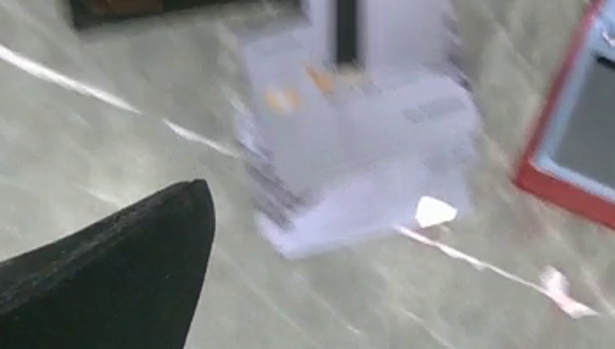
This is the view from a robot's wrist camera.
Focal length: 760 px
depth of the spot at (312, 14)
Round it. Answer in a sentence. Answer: I'd estimate 30 cm.
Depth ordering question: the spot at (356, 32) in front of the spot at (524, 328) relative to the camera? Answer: Yes
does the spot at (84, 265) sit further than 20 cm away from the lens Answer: No
